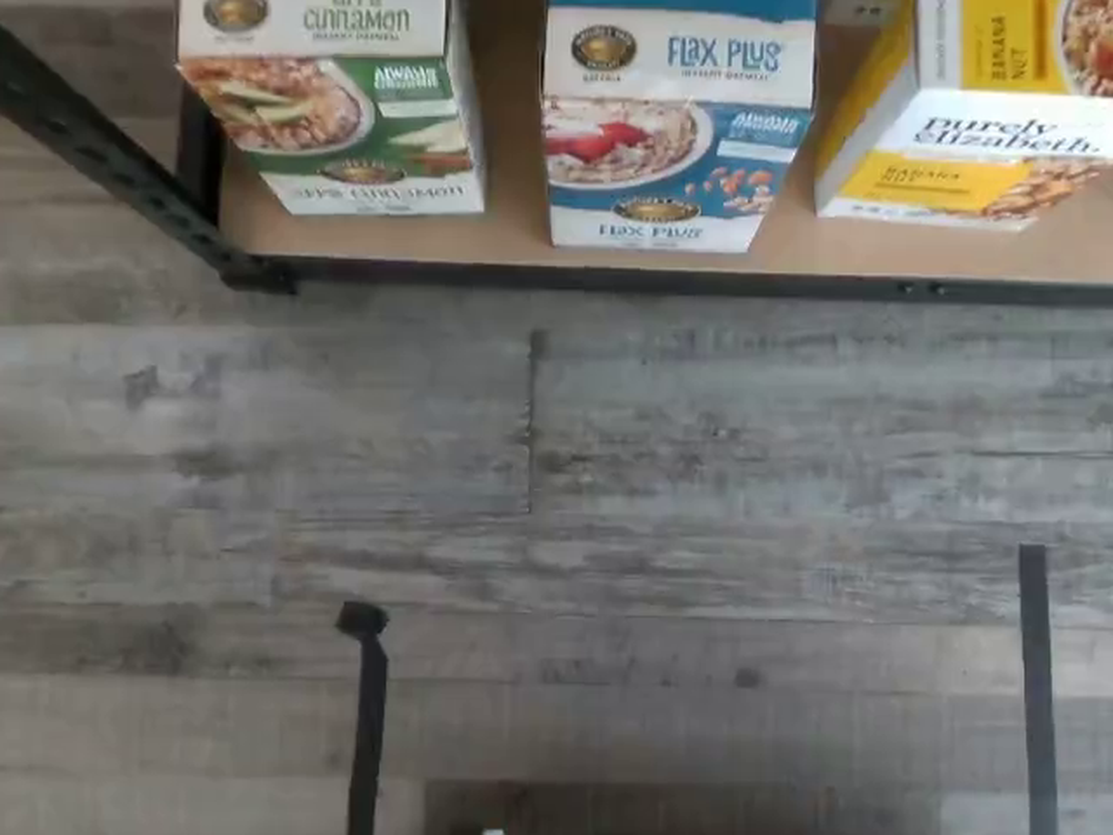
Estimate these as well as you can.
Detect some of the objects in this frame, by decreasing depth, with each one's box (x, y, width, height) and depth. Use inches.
1. black tape strip: [337, 602, 51, 233]; 28.9 in
2. black tape strip: [1019, 544, 40, 291]; 28.5 in
3. shelf with black frame: [183, 0, 930, 304]; 26.5 in
4. green white oatmeal box: [177, 0, 308, 216]; 20.3 in
5. yellow white cereal box: [816, 0, 297, 231]; 19.6 in
6. blue white oatmeal box: [543, 0, 274, 252]; 19.6 in

